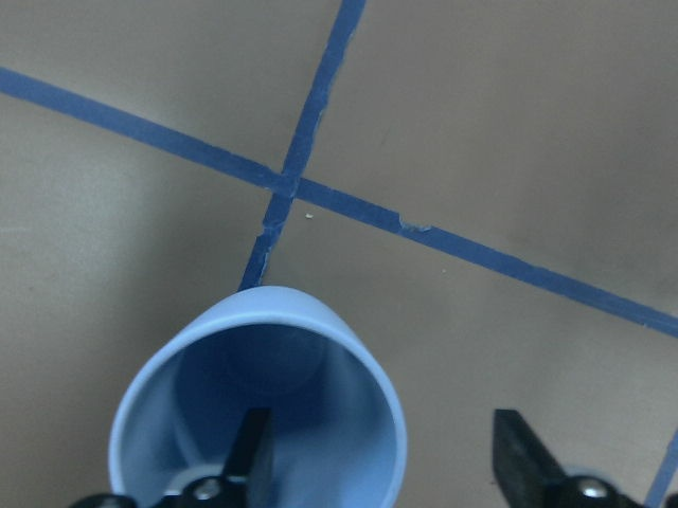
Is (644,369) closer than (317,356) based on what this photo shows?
No

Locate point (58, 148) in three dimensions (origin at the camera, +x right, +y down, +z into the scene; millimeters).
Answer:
(-124, -46, 213)

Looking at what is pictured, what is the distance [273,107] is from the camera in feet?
0.721

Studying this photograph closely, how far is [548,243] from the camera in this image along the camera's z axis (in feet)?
0.789

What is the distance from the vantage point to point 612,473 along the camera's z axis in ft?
0.853

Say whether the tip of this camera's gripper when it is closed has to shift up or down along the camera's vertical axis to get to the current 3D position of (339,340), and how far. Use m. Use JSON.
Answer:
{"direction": "up", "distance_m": 0.033}

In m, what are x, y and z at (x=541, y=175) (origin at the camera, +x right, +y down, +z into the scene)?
(0.095, -0.038, 0.236)

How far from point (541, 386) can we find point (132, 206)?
216 millimetres

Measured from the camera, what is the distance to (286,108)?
0.723 feet

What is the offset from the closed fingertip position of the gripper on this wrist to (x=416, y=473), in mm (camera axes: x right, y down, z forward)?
(25, 53, 88)

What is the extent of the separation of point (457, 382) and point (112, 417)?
16.6 centimetres

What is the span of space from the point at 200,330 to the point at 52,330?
0.437 feet

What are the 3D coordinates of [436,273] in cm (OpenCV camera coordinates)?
(4.5, 1.0, 23.7)

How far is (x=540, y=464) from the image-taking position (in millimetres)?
119

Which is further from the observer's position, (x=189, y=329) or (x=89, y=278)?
(x=89, y=278)

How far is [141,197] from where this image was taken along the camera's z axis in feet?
0.717

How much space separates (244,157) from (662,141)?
20.3 cm

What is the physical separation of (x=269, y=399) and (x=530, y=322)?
0.436 ft

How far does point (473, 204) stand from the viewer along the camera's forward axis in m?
0.234

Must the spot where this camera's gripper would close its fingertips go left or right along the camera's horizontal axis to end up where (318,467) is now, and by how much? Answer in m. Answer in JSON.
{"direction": "left", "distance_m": 0.021}

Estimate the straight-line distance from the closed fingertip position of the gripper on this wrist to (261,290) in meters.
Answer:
0.078

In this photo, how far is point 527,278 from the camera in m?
0.241

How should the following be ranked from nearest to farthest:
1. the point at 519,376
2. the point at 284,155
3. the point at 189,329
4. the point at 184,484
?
the point at 189,329 < the point at 184,484 < the point at 284,155 < the point at 519,376

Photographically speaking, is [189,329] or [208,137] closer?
[189,329]

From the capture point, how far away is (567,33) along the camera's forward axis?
22.9 cm

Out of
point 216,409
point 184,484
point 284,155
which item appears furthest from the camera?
point 284,155
